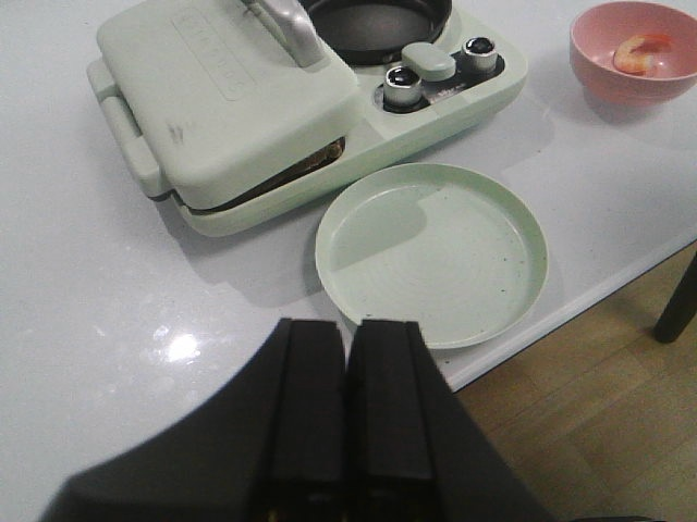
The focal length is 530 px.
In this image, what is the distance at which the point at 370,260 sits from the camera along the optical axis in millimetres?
443

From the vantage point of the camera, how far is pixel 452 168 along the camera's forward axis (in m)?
0.479

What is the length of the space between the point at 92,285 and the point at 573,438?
3.277ft

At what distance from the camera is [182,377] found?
398 mm

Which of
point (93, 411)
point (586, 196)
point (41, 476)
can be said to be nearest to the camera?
point (41, 476)

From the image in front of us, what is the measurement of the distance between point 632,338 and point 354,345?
1.295m

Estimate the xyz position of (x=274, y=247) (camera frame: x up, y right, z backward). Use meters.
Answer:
(-0.009, -0.065, -0.465)

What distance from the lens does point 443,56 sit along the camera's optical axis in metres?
0.449

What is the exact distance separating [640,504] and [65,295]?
3.505 ft

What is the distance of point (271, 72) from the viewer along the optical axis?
0.426 m

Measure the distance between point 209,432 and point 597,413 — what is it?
1223 mm

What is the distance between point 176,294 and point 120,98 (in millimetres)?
184

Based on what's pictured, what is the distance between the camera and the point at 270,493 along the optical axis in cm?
7.3

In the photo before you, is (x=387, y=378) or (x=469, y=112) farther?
(x=469, y=112)

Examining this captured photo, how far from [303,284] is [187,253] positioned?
0.358ft

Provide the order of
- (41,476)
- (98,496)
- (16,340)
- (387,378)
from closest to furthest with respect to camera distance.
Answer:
(98,496), (387,378), (41,476), (16,340)

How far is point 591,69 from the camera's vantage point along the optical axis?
1.669 feet

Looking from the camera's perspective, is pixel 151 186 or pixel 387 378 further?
pixel 151 186

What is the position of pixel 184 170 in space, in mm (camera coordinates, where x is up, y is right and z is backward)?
(49, -120, -390)

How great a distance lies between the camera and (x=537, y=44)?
0.619 metres

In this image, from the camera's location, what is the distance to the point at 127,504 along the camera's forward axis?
0.060 m

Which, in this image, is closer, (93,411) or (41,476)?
(41,476)

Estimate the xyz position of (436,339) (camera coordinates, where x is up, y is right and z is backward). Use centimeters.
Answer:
(-7.7, 6.4, -39.7)
